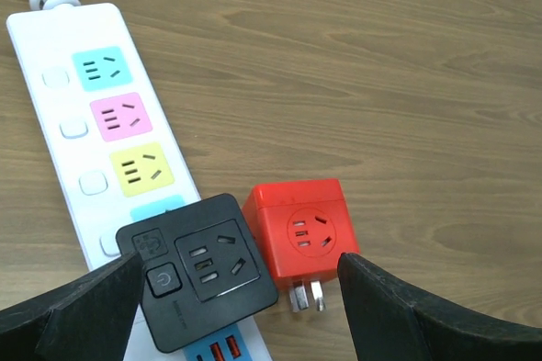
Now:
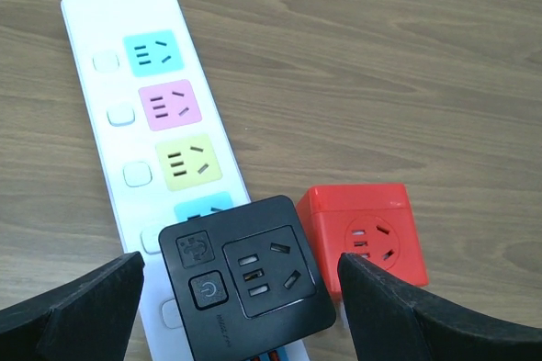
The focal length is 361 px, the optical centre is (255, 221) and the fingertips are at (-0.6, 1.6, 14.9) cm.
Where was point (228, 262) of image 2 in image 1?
[180, 254]
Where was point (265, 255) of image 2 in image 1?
[213, 247]
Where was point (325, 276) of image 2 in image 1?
[270, 262]
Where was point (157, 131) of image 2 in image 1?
[110, 142]
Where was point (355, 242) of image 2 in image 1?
[296, 232]
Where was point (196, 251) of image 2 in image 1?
[150, 246]
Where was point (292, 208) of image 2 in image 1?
[235, 204]
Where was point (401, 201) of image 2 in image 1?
[336, 194]
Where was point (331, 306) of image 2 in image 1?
[273, 288]
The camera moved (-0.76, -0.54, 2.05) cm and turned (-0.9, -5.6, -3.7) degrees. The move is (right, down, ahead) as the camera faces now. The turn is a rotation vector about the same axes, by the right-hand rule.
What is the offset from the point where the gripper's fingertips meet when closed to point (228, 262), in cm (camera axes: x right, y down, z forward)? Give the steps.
In image 1: (180, 254)
Lens distortion: small
Without the rotation = (180, 254) rotated by (0.9, 5.6, 3.7) degrees = (214, 244)
Shift in y = 244 - 262 = -18 px
Pixels from centre = 244 - 221 = 23 px
Depth = (focal length * move down - pixels from centre * move ahead) / shift = (361 * (-0.54) - 23 * 2.05) / (-18) = (-194.94 - 47.15) / (-18) = -242.09 / (-18) = 13.4 cm
Right of the camera = (x - centre x) * depth / focal length = (228 - 255) * 13.4 / 361 = -1.0 cm
Down from the camera = (y - centre y) * depth / focal length = (262 - 221) * 13.4 / 361 = 1.5 cm
Offset = (right, down, depth) - fingertips = (-1.0, 1.5, 13.4) - (-0.6, 1.6, 14.9) = (-0.4, -0.1, -1.5) cm
Between the fingers? maybe
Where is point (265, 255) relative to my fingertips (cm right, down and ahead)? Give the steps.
In image 1: (213, 247)
Lens distortion: small
Without the rotation = (213, 247) rotated by (0.9, 5.6, 3.7) degrees = (247, 240)
Shift in x = 247 - 265 = -18 px
Pixels from centre = 247 - 255 = -8 px
Depth = (focal length * move right - pixels from centre * move ahead) / shift = (361 * (-0.76) - (-8) * 2.05) / (-18) = (-274.36 - (-16.4)) / (-18) = -257.96 / (-18) = 14.3 cm
Right of the camera = (x - centre x) * depth / focal length = (265 - 255) * 14.3 / 361 = 0.4 cm
Down from the camera = (y - centre y) * depth / focal length = (255 - 221) * 14.3 / 361 = 1.3 cm
Offset = (right, down, depth) - fingertips = (0.4, 1.3, 14.3) - (-0.6, 1.6, 14.9) = (1.0, -0.3, -0.6) cm
Between the fingers? yes
